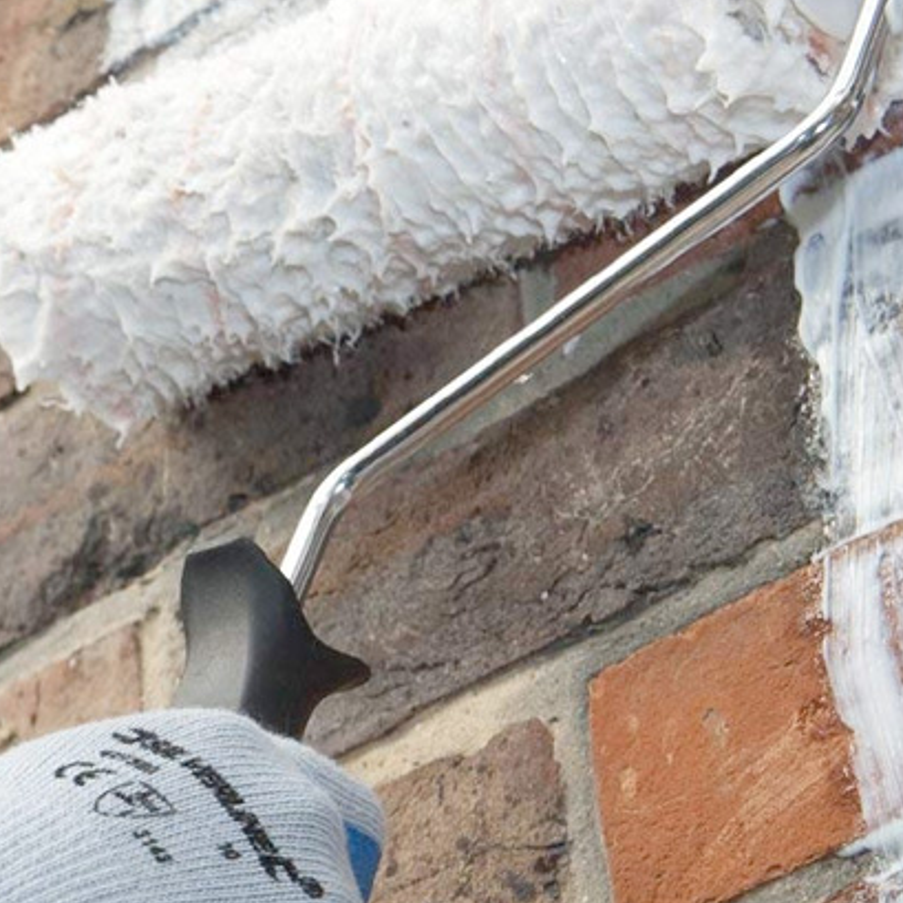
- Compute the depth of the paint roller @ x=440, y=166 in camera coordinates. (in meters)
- That's 1.010 m.
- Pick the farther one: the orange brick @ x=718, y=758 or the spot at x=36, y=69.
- The spot at x=36, y=69 is further away.
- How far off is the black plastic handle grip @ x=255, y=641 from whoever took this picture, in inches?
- Around 38.0 in.
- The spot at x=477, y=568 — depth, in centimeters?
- Depth: 106.5 cm.
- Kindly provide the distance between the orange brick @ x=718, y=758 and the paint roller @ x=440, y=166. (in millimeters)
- It's about 170 mm.
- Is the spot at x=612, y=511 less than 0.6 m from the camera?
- Nope.
